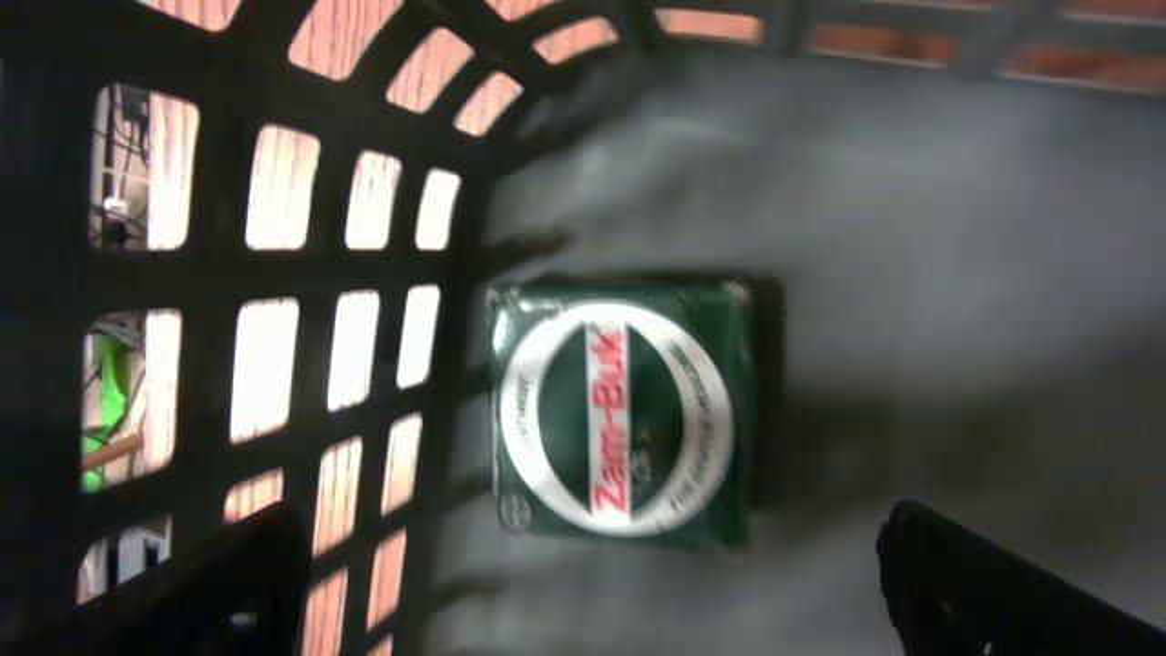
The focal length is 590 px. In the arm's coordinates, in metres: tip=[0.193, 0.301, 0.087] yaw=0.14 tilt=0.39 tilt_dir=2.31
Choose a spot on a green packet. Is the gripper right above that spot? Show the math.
Green packet: at (625, 389)
Where the gripper would land: (626, 447)
Error right in the image ≈ -0.001 m
Error up in the image ≈ 0.014 m
Image right, in the arm's axes = (cos(yaw), sin(yaw)) = (cos(0.14), sin(0.14)) = (0.990, 0.140)
Image up, in the arm's axes = (-sin(yaw), cos(yaw)) = (-0.140, 0.990)
Move = error right · image right + error up · image up = -0.001 · (0.990, 0.140) + 0.014 · (-0.140, 0.990) = (-0.003, 0.014) m
Goal = tip + move = (0.193, 0.301) + (-0.003, 0.014) = (0.190, 0.315) m
Distance to move = √((-0.003)² + 0.014²) = 0.014 m
Lined up (within 0.02 m)? 0.014 < 0.02, so yes
